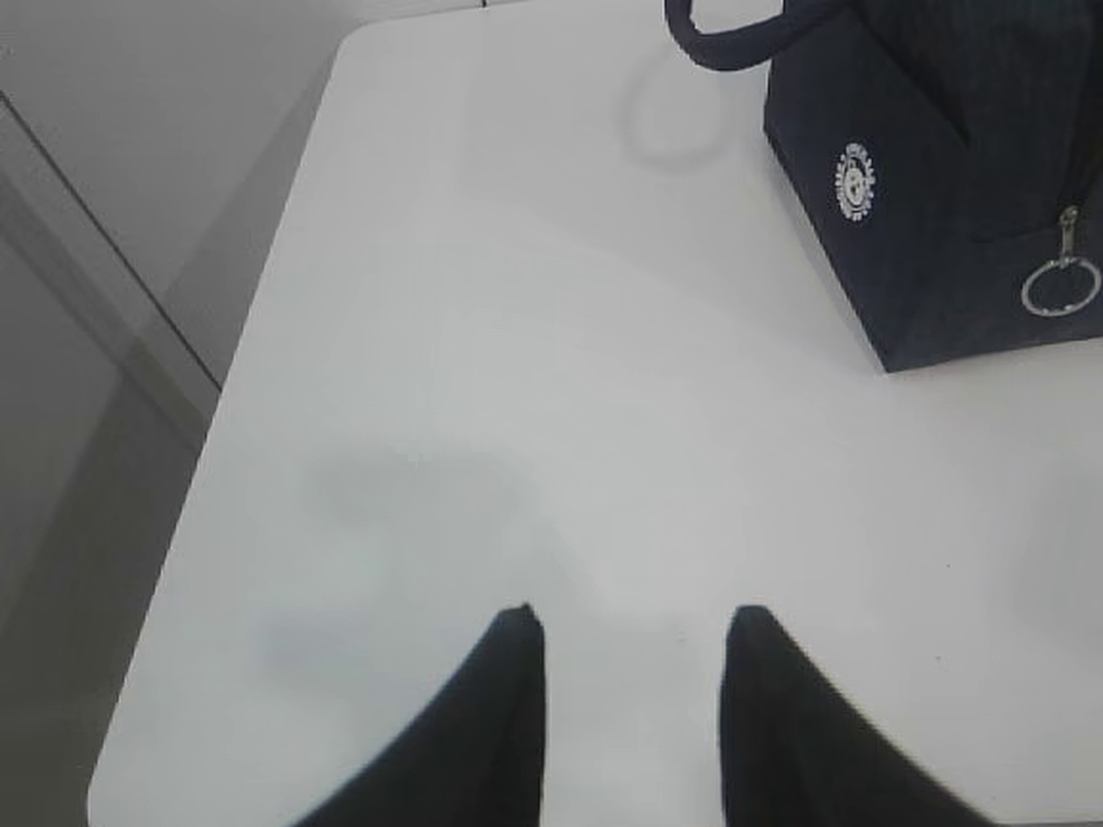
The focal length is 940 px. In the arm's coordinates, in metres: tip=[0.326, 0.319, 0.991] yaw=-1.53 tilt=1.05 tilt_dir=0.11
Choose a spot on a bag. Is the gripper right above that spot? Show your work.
Bag: pixel (977, 171)
Where the gripper would land: below the picture
Gap right in the picture: about 0.116 m
Gap up in the picture: about 0.244 m
Picture right, in the arm's axes = (cos(yaw), sin(yaw)) = (cos(-1.53), sin(-1.53)) = (0.041, -0.999)
Picture up, in the arm's axes = (-sin(yaw), cos(yaw)) = (0.999, 0.041)
Move = gap right * picture right + gap up * picture up = 0.116 * (0.041, -0.999) + 0.244 * (0.999, 0.041) = (0.249, -0.106) m
Target = tip + move = (0.326, 0.319) + (0.249, -0.106) = (0.575, 0.213) m
Distance to move = sqrt(0.249^2 + (-0.106)^2) = 0.271 m
Lined up (within 0.02 m)? 0.271 >= 0.02, so no
